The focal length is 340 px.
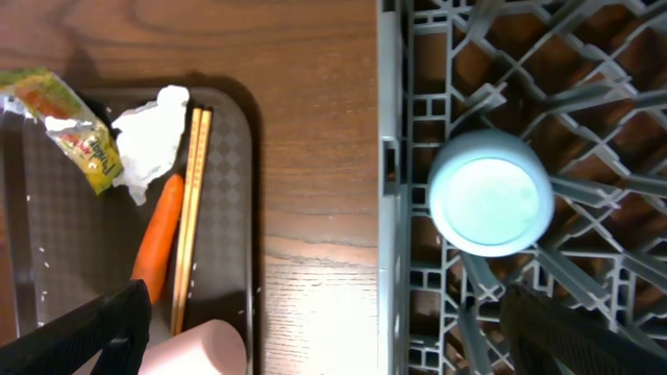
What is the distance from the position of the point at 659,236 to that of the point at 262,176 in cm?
29.8

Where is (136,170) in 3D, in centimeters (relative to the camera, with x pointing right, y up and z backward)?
(-18.3, 1.5, -31.7)

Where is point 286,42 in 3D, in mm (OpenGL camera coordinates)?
(-38, 122, -288)

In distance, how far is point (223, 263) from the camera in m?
0.32

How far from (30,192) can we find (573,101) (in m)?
0.51

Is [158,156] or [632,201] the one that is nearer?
[632,201]

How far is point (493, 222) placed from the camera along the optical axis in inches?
6.42

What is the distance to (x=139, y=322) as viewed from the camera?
0.265ft

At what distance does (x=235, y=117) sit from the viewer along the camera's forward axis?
0.30 meters

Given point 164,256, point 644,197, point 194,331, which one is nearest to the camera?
point 644,197

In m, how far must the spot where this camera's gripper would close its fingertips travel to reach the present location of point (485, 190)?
0.11

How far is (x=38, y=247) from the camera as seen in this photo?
38.2 cm

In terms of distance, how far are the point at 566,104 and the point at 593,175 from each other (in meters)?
0.08

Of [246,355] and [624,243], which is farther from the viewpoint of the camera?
[246,355]

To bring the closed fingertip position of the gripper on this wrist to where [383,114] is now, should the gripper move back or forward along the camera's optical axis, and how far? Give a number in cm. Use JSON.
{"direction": "forward", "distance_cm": 8.4}

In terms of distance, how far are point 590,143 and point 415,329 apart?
7.52 inches

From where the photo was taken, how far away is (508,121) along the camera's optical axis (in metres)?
0.25

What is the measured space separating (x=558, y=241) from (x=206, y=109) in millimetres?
302

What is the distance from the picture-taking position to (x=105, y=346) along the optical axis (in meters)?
0.07

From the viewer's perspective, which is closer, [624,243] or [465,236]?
[465,236]

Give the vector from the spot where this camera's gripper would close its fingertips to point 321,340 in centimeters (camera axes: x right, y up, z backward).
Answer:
(-0.8, -10.8, -21.8)

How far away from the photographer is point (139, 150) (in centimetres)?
31.0

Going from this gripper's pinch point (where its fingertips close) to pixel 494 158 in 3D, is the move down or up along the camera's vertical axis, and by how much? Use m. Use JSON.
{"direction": "up", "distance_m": 0.048}

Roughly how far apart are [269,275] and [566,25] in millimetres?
298

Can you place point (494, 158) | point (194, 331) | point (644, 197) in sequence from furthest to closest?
point (194, 331), point (644, 197), point (494, 158)

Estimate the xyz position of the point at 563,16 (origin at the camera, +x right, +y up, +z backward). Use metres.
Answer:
(0.149, 0.108, -0.214)

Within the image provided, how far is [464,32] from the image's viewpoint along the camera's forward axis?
244 millimetres
